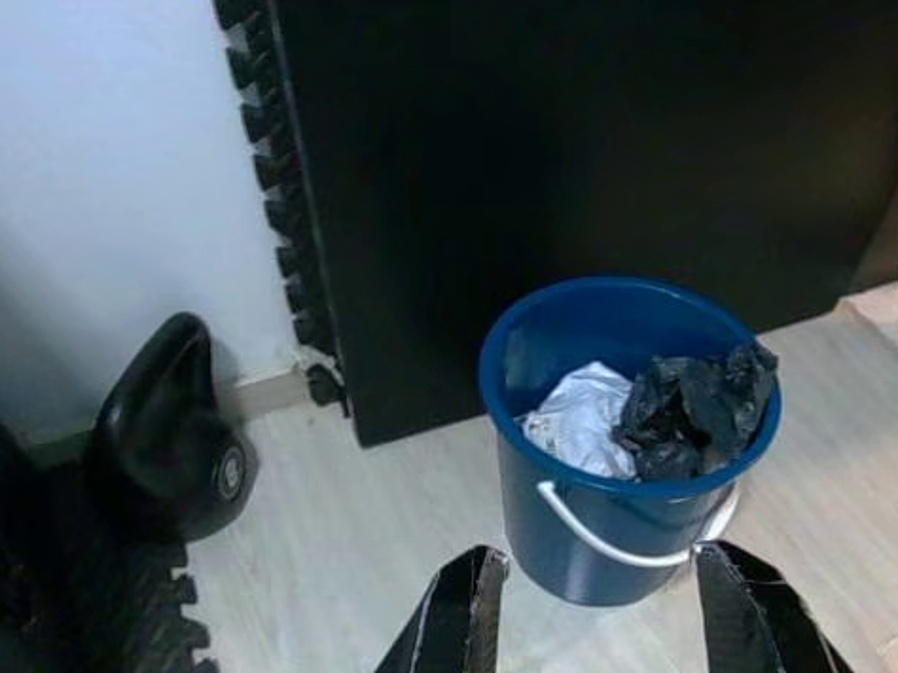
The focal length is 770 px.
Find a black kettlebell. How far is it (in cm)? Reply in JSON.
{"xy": [167, 463], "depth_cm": 82.0}
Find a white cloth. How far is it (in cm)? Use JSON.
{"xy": [571, 425], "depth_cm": 86.2}
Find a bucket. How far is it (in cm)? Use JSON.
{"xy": [601, 539], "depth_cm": 74.8}
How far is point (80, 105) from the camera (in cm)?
68.5
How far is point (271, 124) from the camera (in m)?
0.734
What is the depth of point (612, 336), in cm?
89.6
